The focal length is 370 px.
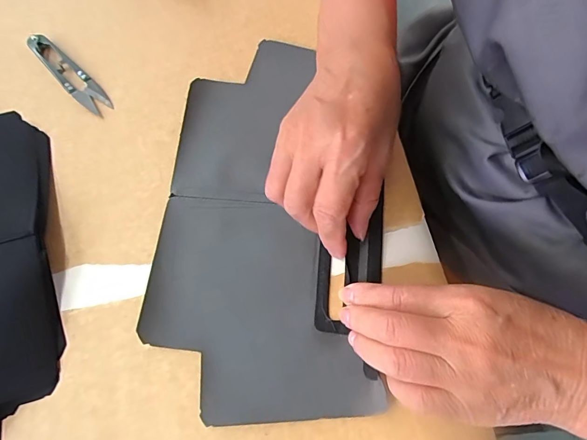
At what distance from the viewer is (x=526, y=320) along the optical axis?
0.205 metres

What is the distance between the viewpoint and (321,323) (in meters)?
0.259

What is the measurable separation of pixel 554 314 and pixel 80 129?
367 millimetres

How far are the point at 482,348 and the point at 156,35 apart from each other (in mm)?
357

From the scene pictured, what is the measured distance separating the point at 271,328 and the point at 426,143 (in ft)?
0.732

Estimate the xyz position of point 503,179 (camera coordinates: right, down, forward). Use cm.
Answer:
(15.4, -2.9, 27.2)

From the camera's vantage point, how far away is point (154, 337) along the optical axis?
0.257 metres

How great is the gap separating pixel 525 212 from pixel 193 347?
0.251 meters

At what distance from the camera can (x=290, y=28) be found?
1.101ft

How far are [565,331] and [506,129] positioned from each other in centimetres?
14.0

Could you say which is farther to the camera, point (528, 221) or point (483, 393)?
point (528, 221)

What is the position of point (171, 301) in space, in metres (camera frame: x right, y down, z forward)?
(-0.086, 0.058, 0.263)

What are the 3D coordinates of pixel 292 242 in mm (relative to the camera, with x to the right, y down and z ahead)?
(-1, 16, 272)

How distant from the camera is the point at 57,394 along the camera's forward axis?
25.2 cm

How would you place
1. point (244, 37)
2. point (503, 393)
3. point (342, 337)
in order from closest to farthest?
1. point (503, 393)
2. point (342, 337)
3. point (244, 37)

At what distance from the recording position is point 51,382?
253mm

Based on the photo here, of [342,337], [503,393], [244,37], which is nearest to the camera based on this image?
[503,393]

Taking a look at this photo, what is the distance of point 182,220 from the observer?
11.19 inches

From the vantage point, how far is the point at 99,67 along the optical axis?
1.095 ft

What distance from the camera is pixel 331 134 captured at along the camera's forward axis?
0.217m

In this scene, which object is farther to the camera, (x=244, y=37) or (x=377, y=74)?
(x=244, y=37)

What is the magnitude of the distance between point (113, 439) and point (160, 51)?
1.010ft
